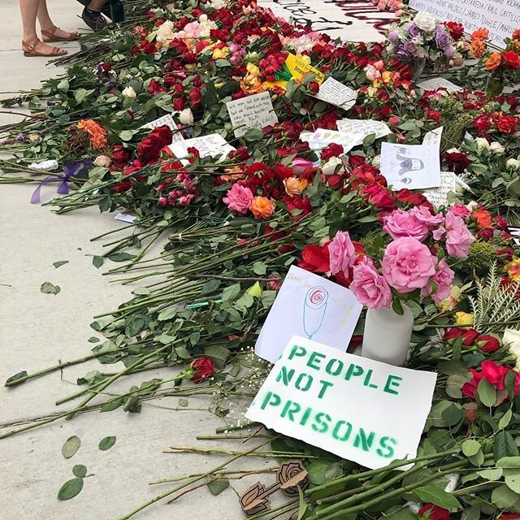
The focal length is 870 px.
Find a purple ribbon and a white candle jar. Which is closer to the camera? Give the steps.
Purple ribbon: at (63, 179), depth ≈ 261.8 cm
White candle jar: at (387, 335), depth ≈ 175.2 cm
Depths: 175.2 < 261.8
Answer: white candle jar
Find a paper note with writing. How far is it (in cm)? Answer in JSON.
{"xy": [344, 403], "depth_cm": 173.4}
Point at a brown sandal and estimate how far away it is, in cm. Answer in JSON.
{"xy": [35, 53], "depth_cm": 374.9}
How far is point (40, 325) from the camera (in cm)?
203.2
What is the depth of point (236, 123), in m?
2.668
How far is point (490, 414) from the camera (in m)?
1.642
